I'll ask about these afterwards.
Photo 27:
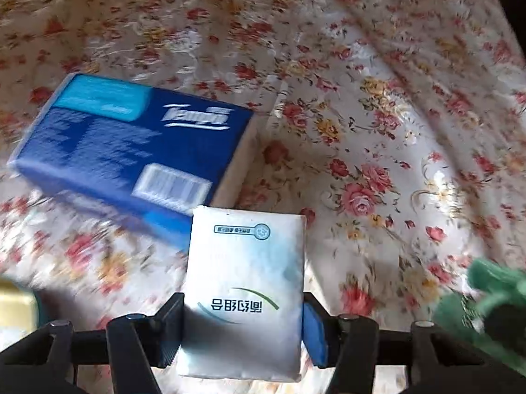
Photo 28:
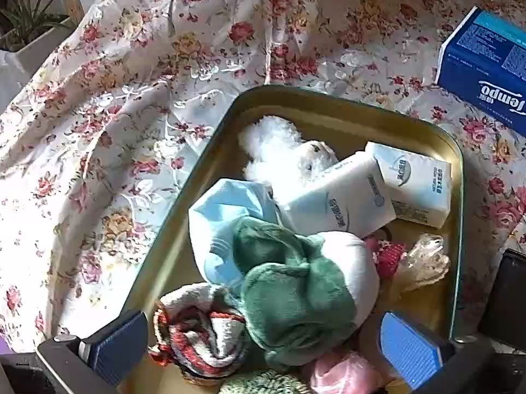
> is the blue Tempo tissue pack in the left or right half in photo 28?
right
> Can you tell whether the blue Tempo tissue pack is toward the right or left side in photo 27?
left
